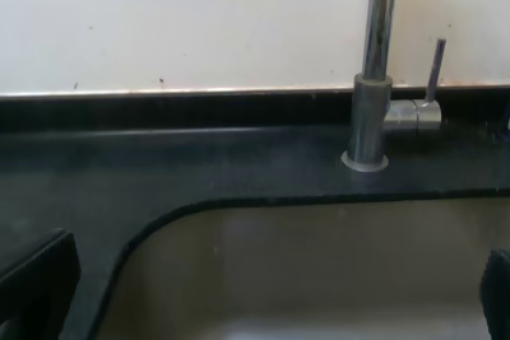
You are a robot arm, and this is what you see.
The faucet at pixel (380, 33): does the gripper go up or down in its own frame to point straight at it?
Shift down.
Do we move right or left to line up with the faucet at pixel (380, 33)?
The answer is right.
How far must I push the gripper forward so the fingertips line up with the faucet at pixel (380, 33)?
That'd be 31.5 centimeters.
